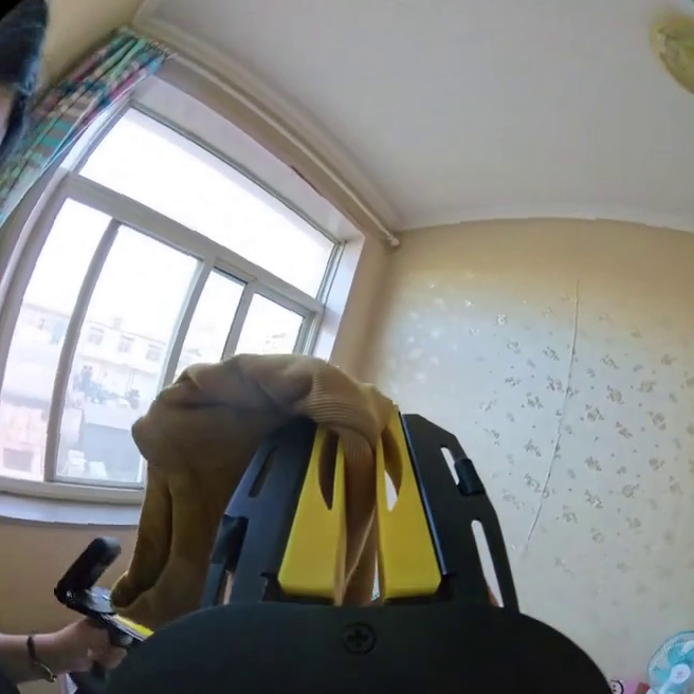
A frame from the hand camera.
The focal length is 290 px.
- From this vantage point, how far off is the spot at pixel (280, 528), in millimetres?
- 64 mm
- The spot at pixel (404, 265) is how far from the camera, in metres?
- 2.411 m
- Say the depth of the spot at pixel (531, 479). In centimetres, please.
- 123.4 cm
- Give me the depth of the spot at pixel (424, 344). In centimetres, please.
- 199.0 cm
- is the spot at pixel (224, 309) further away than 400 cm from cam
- no
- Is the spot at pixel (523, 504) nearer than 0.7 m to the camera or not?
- no
